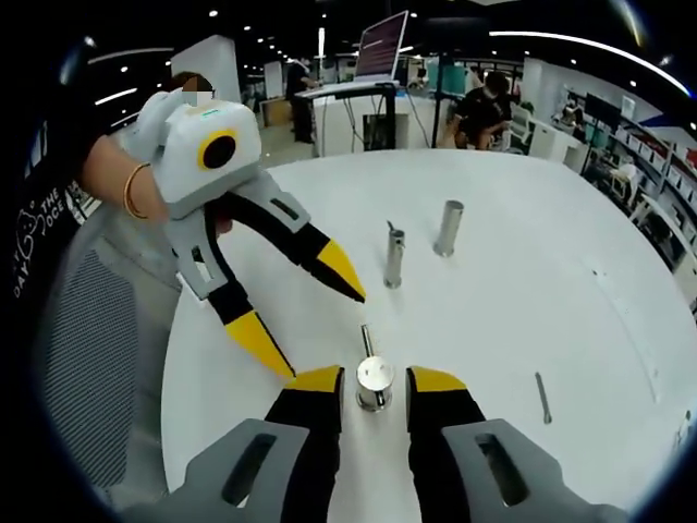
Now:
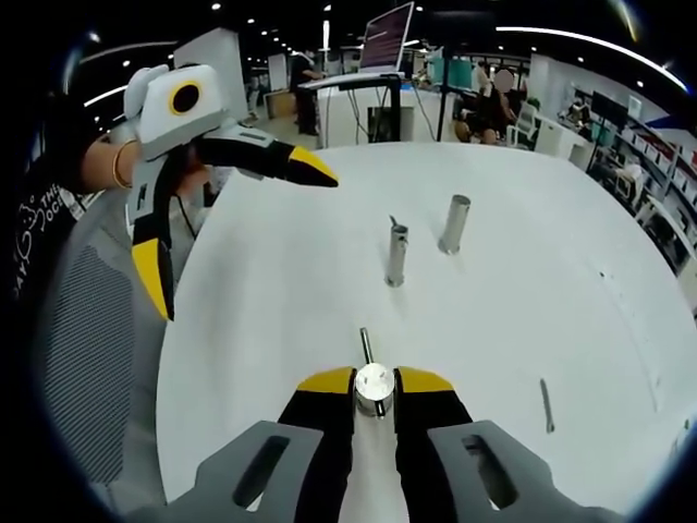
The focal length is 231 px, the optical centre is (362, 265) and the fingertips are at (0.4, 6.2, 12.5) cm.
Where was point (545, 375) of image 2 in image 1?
[540, 369]
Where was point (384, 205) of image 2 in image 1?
[381, 211]
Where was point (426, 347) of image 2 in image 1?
[424, 342]
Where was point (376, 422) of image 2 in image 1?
[376, 413]
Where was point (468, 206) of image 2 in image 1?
[462, 210]
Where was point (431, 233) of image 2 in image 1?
[426, 237]
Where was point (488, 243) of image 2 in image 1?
[481, 245]
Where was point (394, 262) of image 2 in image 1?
[392, 264]
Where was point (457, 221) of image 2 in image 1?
[451, 225]
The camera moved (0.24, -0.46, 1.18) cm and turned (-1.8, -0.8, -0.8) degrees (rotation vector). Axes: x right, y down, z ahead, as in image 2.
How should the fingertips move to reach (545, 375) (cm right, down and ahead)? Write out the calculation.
Match in image 1: (540, 369)
Lens distortion: too large to triangulate
Depth: about 14.0 cm
Right of the camera: about 16.3 cm
Down from the camera: about 9.8 cm
From the fingertips = (right, down, depth) - fingertips = (16.3, 9.8, 14.0) - (0.4, 6.2, 12.5) = (15.9, 3.6, 1.5) cm
Between the fingers? no
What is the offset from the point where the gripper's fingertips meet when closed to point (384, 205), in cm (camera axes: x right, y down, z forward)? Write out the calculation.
Match in image 1: (381, 211)
Lens distortion: small
Corrected for the turn = (381, 211) rotated by (1.8, 0.8, 0.8) degrees = (385, 204)
Disparity in x = 385 - 384 = 1 px, too small to triangulate
Depth: about 30.9 cm
Right of the camera: about 3.0 cm
Down from the camera: about -8.3 cm
From the fingertips = (right, down, depth) - fingertips = (3.0, -8.3, 30.9) - (0.4, 6.2, 12.5) = (2.6, -14.5, 18.4) cm
Between the fingers? no
